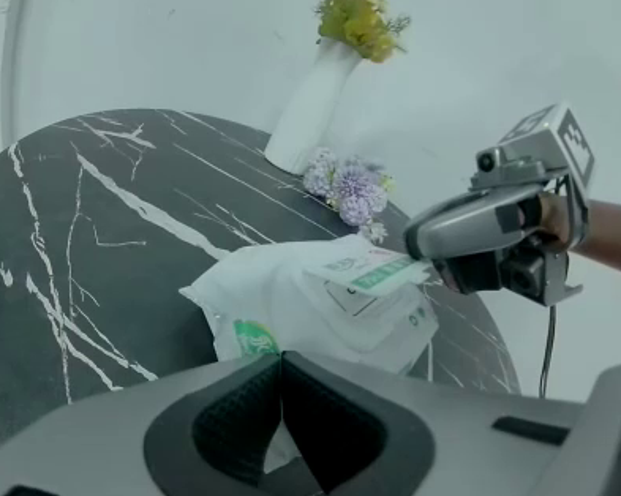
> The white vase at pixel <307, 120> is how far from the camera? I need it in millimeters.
About 378 mm
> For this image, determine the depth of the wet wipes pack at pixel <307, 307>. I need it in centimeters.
About 12.7 cm
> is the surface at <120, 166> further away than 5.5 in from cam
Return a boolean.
True
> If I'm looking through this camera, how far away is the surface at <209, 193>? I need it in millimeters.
About 249 mm
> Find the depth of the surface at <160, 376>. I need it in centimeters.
About 10.1 cm
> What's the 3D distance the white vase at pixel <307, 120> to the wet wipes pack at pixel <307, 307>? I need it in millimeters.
About 354 mm
